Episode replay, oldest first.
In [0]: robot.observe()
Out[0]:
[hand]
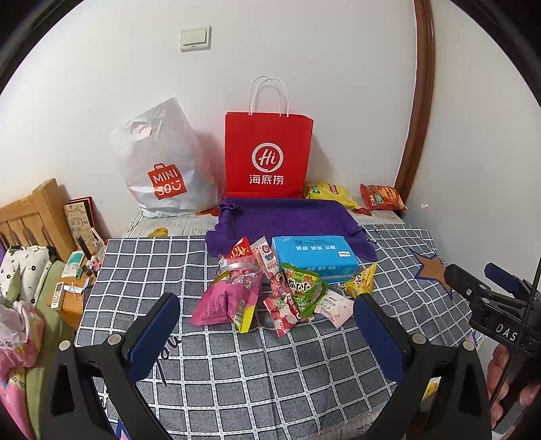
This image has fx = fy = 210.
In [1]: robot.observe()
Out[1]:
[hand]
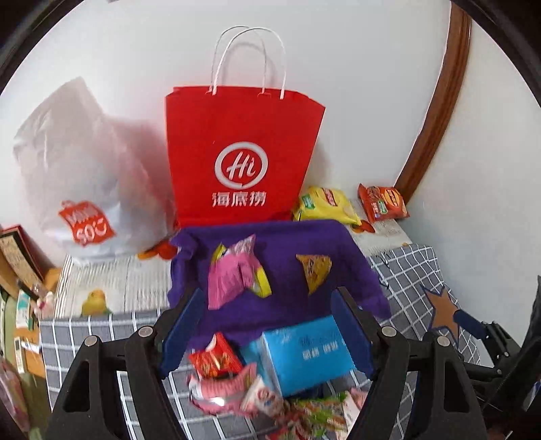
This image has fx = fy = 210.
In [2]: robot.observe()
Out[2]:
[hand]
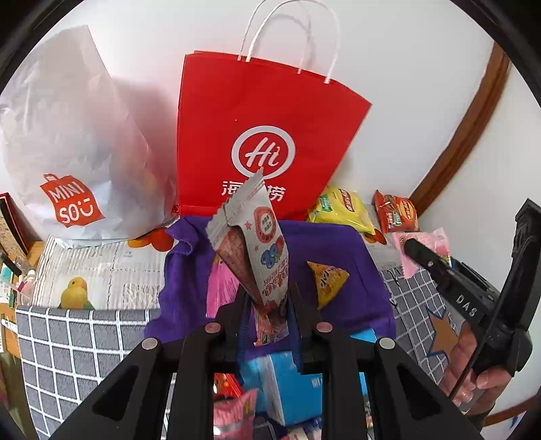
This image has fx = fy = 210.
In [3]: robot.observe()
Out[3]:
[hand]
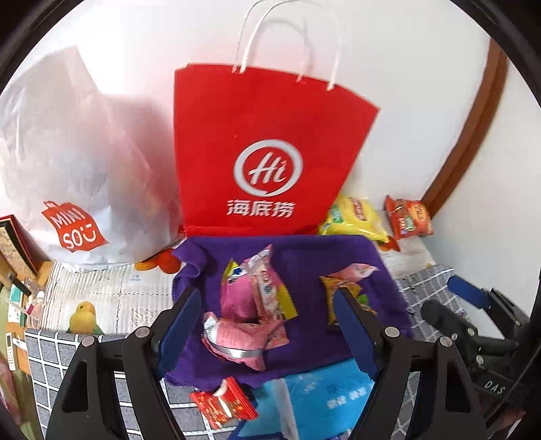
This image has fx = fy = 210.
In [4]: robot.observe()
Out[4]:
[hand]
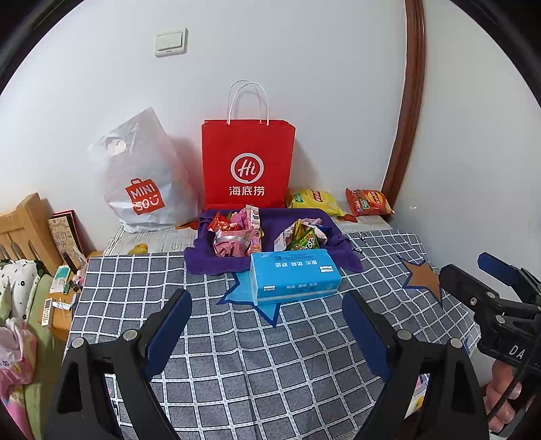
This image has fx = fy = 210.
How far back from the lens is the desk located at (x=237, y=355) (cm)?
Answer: 27.3 cm
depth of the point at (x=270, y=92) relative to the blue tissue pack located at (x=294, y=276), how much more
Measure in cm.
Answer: 14.3 cm
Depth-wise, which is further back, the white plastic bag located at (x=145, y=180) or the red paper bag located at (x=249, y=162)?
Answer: the red paper bag
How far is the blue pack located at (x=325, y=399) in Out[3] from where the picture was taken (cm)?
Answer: 16.0 cm
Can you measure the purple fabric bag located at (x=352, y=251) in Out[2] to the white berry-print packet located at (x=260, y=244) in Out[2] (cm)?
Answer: 34.7 cm
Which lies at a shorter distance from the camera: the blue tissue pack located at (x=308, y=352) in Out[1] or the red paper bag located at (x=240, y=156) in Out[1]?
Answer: the blue tissue pack
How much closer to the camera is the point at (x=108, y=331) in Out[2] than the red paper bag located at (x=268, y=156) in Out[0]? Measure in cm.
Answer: 34.2 cm
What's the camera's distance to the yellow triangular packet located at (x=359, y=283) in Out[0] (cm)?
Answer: 32.1 cm
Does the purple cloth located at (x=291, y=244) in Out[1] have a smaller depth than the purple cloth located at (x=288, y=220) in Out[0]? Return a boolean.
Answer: true
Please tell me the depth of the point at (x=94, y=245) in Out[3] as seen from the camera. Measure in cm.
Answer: 21.2 cm
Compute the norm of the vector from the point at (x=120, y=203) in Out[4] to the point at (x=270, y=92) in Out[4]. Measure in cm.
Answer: 51.5 cm
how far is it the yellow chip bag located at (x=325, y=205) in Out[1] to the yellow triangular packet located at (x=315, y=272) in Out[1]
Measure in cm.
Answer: 20.0 cm
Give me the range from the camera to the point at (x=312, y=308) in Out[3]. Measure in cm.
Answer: 29.6 cm
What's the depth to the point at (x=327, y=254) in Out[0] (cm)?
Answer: 37.4 cm
